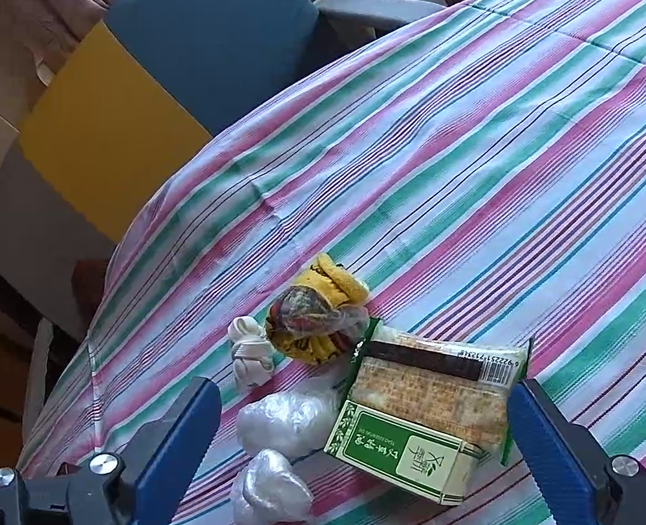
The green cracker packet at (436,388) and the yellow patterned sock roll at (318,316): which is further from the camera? The yellow patterned sock roll
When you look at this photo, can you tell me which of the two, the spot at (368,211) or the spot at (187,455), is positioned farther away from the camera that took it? The spot at (368,211)
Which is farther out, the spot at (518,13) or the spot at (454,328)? The spot at (518,13)
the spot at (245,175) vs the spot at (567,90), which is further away The spot at (245,175)
